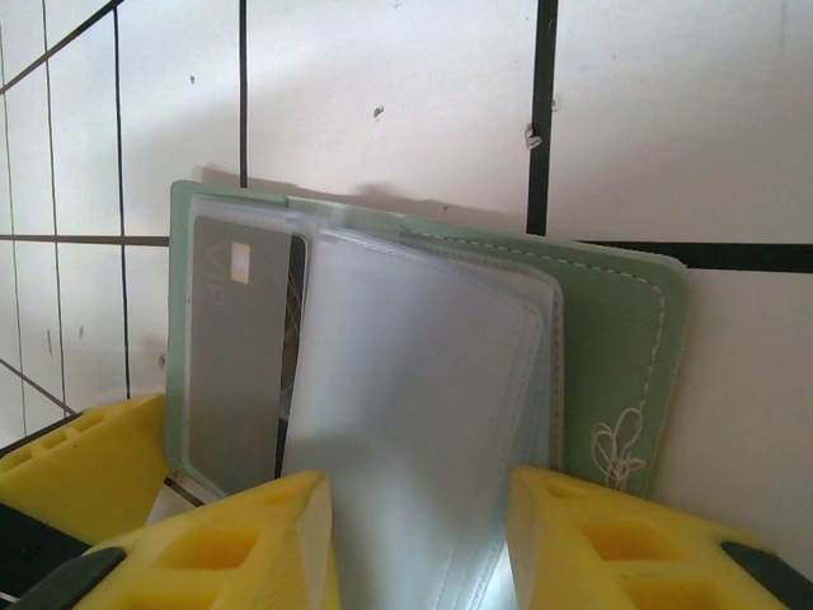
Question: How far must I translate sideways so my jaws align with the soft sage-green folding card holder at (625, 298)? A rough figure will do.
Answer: The lateral shift required before the jaws line up with the soft sage-green folding card holder at (625, 298) is 3 cm right.

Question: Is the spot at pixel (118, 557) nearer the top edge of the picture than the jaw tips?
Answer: No.

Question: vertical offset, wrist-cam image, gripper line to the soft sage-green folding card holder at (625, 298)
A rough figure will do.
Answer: Measured in the wrist cam image, the soft sage-green folding card holder at (625, 298)'s vertical distance from the end effector's aim line is 4 cm up.

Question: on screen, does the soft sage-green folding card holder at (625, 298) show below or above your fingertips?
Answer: In the image, the soft sage-green folding card holder at (625, 298) is above the fingertips.

